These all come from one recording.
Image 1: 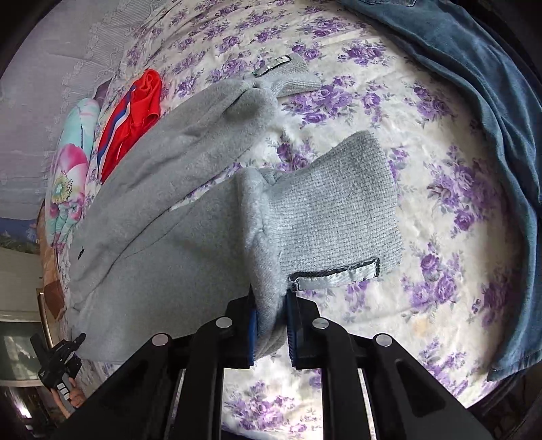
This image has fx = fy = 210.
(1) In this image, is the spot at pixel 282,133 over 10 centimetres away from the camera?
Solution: yes
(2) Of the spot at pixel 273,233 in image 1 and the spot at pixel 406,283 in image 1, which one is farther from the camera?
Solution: the spot at pixel 406,283 in image 1
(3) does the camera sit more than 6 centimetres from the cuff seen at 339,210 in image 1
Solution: yes
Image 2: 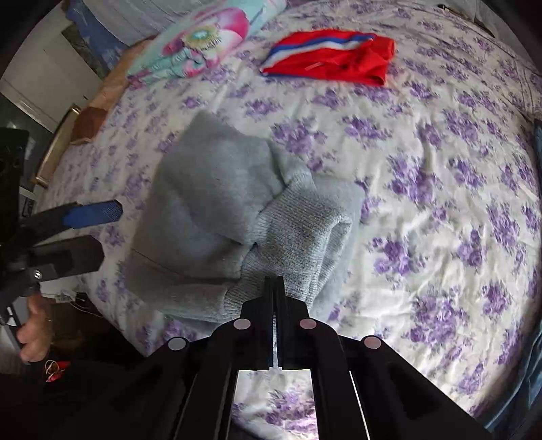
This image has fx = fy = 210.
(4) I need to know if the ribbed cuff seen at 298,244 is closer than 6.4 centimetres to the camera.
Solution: no
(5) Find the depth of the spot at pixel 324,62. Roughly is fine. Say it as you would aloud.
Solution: twenty-five centimetres
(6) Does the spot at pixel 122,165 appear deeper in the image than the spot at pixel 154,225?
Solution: yes
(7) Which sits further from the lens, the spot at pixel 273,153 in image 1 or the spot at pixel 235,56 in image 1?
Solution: the spot at pixel 235,56 in image 1
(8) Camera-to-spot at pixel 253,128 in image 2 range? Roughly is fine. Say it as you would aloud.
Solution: twenty-seven centimetres
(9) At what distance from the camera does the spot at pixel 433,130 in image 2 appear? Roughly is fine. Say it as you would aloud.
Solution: twenty centimetres
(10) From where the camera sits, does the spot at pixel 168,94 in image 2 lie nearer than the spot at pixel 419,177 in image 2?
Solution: no
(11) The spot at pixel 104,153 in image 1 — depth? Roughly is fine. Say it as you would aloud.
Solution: thirty-two centimetres
